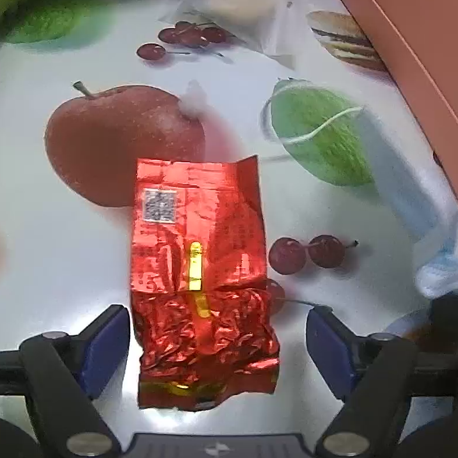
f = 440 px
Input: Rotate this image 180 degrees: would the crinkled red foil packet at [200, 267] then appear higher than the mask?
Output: yes
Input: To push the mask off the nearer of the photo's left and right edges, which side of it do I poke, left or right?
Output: left
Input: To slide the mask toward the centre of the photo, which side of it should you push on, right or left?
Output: right
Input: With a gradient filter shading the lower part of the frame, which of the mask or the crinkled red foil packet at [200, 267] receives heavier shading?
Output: the crinkled red foil packet
